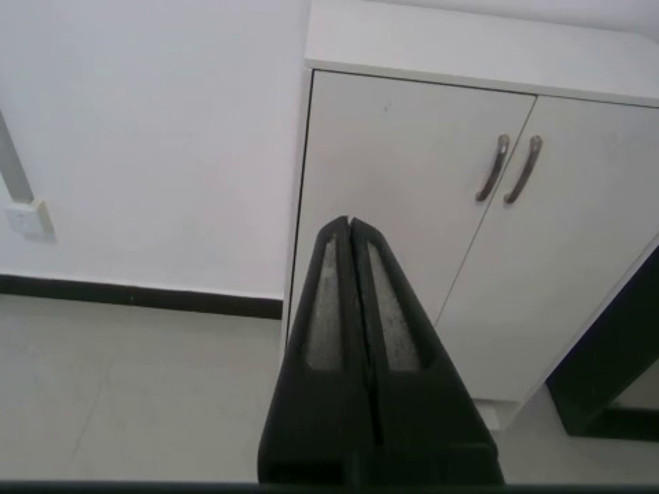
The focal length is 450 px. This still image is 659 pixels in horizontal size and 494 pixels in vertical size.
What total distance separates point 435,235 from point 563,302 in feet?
0.917

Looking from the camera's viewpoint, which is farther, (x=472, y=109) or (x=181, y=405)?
(x=181, y=405)

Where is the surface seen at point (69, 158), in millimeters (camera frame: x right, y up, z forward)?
(-530, 181, 894)

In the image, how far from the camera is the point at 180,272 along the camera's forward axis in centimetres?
112.0

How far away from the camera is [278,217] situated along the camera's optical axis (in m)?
0.992

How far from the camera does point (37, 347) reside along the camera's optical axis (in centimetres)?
107.2

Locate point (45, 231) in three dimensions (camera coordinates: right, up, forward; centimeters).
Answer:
(-65.2, 3.7, 100.5)

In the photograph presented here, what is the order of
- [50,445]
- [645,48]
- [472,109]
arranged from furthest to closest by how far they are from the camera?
[50,445], [645,48], [472,109]

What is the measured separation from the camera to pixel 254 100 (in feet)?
2.653

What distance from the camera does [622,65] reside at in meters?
0.598

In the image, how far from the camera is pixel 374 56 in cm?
48.7

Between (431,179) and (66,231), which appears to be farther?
(66,231)

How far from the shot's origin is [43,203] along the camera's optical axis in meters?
0.969

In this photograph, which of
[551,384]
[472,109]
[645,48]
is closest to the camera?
[472,109]

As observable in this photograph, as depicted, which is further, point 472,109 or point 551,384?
point 551,384

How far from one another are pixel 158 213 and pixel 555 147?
0.786m

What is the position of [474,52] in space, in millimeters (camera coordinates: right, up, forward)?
(175, 235, 551)

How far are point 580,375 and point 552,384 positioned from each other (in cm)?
11.5

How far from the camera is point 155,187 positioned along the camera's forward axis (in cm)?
94.1

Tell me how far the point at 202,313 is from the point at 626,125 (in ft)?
3.328

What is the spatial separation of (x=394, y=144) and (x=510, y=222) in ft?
0.712

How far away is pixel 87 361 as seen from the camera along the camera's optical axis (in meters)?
1.061

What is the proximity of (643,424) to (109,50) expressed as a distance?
55.38 inches
